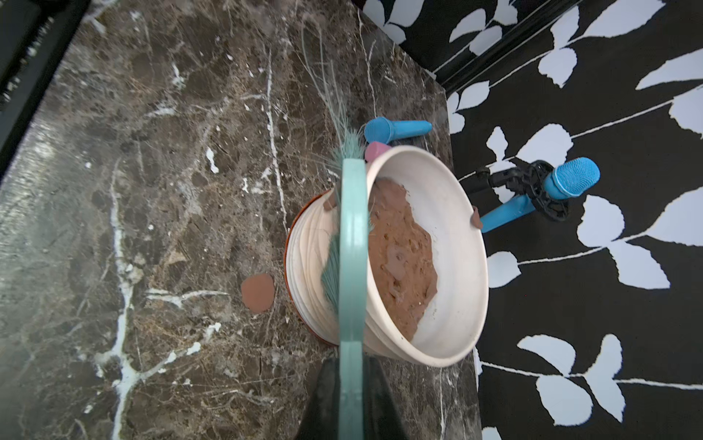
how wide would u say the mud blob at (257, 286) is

3.7 centimetres

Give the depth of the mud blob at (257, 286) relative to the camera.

29.5 centimetres

